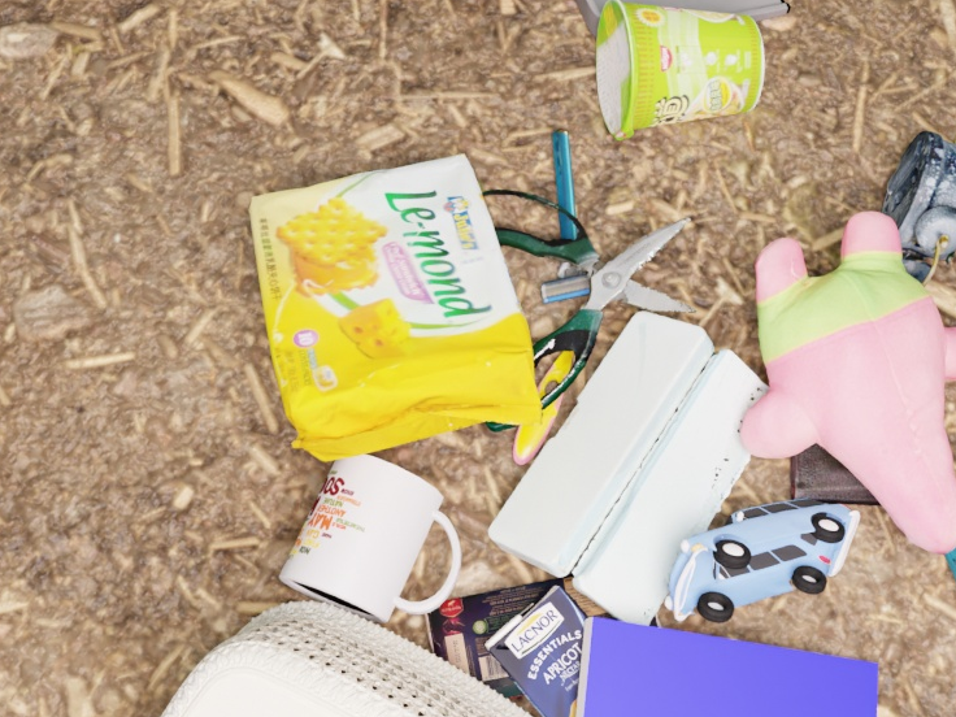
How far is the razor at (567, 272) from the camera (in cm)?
88.5
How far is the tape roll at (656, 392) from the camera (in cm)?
85.4
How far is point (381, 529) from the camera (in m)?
0.74
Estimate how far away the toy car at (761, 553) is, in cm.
78.3
